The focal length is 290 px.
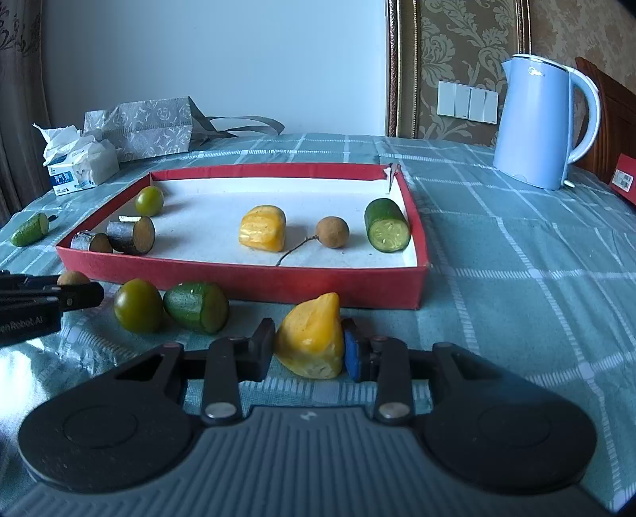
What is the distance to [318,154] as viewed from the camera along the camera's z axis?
0.489 meters

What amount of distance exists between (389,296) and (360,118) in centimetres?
67.2

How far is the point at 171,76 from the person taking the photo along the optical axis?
2.305 ft

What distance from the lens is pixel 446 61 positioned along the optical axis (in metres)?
0.559

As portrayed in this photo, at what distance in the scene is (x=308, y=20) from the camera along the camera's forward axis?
0.591 metres

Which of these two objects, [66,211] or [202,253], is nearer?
[202,253]

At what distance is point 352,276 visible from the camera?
0.171 m

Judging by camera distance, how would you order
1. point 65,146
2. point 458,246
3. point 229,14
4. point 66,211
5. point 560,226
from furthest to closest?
point 229,14 > point 65,146 > point 66,211 > point 560,226 > point 458,246

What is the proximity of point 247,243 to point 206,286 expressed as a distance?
0.266ft

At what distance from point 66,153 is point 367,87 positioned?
72.0 cm

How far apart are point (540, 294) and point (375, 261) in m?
0.146

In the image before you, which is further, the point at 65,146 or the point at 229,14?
the point at 229,14

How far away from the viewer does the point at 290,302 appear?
0.188 metres

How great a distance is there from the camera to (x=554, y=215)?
0.301 m

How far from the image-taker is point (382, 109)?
67.7 centimetres

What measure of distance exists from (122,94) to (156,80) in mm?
152

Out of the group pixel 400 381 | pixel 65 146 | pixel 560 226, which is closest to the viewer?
pixel 400 381

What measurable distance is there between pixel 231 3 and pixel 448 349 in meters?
0.899

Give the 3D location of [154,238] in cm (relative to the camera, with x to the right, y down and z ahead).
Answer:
(-14.5, -1.4, 25.4)

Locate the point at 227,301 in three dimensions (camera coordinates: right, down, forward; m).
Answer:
(-0.049, 0.030, 0.179)

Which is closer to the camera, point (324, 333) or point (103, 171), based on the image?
point (324, 333)

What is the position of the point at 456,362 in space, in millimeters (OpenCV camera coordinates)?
(44, 32, 75)

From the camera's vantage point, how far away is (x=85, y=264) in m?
0.204
